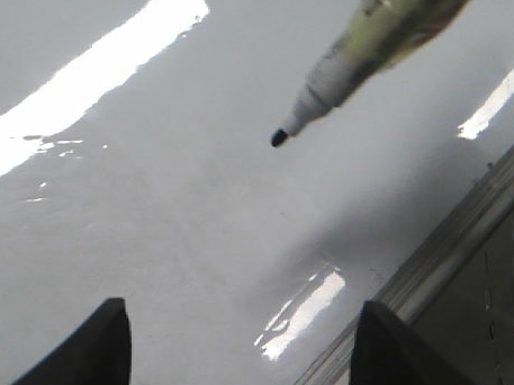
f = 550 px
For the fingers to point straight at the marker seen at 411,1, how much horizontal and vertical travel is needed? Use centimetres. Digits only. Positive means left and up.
-4.8, +6.4
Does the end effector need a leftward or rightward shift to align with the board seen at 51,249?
left
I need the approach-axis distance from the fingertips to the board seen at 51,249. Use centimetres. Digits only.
10.6
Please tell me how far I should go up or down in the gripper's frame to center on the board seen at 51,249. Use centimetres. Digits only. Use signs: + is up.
-3.3
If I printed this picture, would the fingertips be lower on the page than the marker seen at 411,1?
yes
